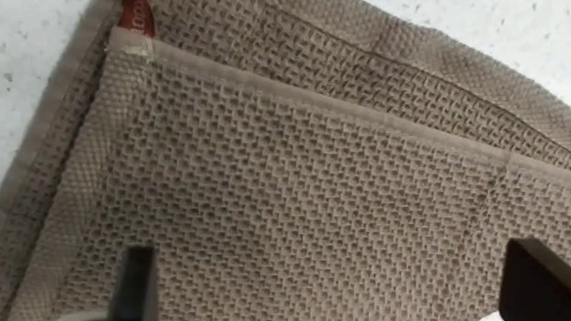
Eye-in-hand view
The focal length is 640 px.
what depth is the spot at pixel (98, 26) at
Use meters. 0.244 m
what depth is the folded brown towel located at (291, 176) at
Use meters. 0.294 m
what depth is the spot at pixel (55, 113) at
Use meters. 0.251 m
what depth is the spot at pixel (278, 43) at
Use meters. 0.271 m
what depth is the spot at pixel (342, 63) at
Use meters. 0.283 m
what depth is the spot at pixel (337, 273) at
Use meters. 0.320 m
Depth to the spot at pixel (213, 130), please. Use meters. 0.274 m
